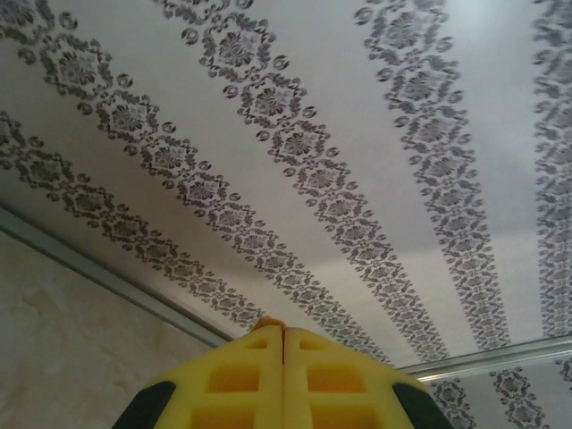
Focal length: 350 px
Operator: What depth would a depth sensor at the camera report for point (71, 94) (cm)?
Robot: The distance between the lens and point (71, 94) is 33.3 cm.
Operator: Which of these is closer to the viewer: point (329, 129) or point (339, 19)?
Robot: In this photo, of point (329, 129) and point (339, 19), the one closer to the camera is point (339, 19).
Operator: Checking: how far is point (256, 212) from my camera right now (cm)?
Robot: The distance from the camera to point (256, 212) is 46.6 cm.
